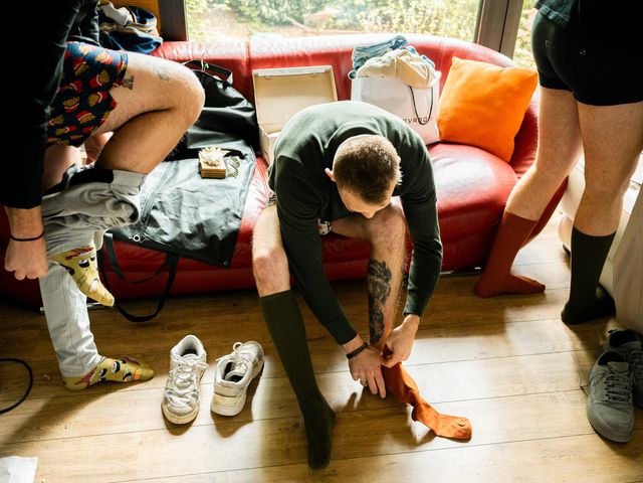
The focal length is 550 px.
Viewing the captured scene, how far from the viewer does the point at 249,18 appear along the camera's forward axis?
276cm

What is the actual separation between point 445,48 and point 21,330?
215 cm

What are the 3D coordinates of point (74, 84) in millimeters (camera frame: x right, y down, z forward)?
(-563, -359, 1261)

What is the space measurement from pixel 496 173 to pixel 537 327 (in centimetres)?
61

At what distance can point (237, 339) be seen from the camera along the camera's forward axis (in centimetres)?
194

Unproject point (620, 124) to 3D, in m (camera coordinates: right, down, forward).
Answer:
(0.85, -0.33, 1.57)

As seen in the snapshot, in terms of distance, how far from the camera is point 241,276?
6.64 feet

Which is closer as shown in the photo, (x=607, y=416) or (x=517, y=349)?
(x=607, y=416)

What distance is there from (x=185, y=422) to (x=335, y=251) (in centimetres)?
75

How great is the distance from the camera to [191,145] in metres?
2.29

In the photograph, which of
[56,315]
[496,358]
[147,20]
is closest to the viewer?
[56,315]

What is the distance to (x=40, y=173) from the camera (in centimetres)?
123

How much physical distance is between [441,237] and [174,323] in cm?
103

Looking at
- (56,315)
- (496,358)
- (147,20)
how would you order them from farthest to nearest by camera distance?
(147,20) → (496,358) → (56,315)

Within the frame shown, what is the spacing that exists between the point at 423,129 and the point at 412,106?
0.11 metres

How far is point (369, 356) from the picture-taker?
5.30ft

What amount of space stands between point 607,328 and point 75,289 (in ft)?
5.90

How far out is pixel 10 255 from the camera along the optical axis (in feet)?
4.48

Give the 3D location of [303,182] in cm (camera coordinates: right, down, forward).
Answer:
(-5, -15, 143)

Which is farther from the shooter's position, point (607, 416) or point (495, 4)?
point (495, 4)

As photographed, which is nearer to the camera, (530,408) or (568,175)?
(530,408)

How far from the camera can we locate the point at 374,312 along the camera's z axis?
1.71 m

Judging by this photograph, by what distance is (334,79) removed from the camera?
252 centimetres
